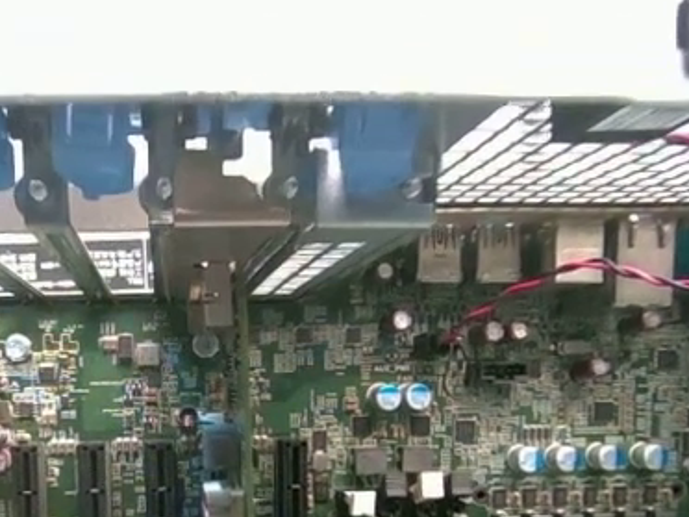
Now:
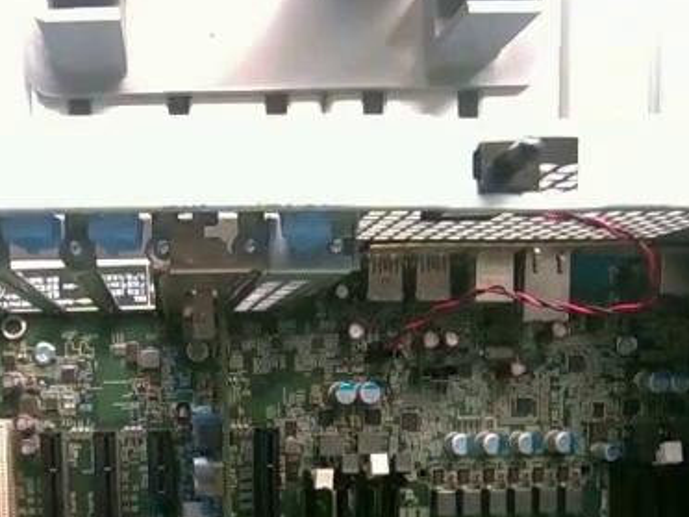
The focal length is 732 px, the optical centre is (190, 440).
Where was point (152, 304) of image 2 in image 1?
[151, 288]
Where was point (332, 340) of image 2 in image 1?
[370, 331]
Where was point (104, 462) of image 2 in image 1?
[91, 481]
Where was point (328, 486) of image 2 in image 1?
[369, 512]
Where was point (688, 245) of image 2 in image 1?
out of view
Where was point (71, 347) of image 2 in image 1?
[50, 340]
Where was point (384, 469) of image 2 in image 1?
[437, 491]
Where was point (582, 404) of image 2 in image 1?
[674, 411]
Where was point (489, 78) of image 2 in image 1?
hidden
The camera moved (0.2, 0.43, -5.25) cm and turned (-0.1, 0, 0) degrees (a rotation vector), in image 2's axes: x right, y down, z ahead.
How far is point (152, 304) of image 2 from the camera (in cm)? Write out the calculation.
In image 1: (151, 288)
Lens distortion: small
Corrected for the turn = (151, 288) rotated by (0.1, 0, 0) degrees = (151, 287)
Parallax in y = 287 - 304 = -17 px
Pixels from centre = 287 - 440 = -153 px
Depth = (focal length * move down - pixels from centre * move ahead) / parallax = (732 * 0.43 - (-153) * (-5.25)) / (-17) = (314.76 - 803.25) / (-17) = -488.49 / (-17) = 28.7 cm
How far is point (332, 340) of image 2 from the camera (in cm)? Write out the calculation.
In image 1: (370, 331)
Lens distortion: small
Corrected for the turn = (370, 331) rotated by (0.1, 0, 0) degrees = (370, 330)
Parallax in x = 370 - 332 = 38 px
Pixels from centre = 370 - 190 = 180 px
Depth = (focal length * move right - pixels from centre * move ahead) / parallax = (732 * 0.2 - 180 * (-5.25)) / 38 = (146.4 - (-945)) / 38 = 1091.4 / 38 = 28.7 cm
